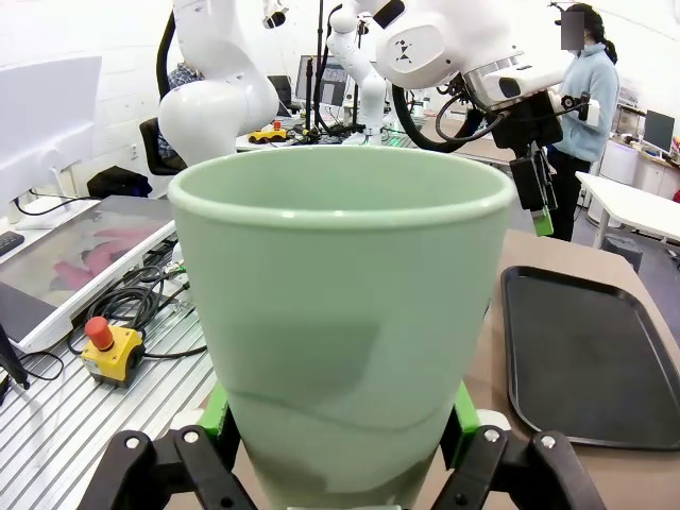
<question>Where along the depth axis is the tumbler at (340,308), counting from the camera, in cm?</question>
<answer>Approximately 6.1 centimeters.</answer>
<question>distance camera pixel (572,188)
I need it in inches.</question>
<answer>Approximately 63.0 inches.</answer>
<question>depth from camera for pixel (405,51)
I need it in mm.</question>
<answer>Approximately 400 millimeters.</answer>
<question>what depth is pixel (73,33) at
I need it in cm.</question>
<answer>Approximately 172.2 centimeters.</answer>
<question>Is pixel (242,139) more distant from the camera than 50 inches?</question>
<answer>Yes.</answer>
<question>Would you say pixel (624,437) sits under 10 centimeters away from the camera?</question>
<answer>No.</answer>
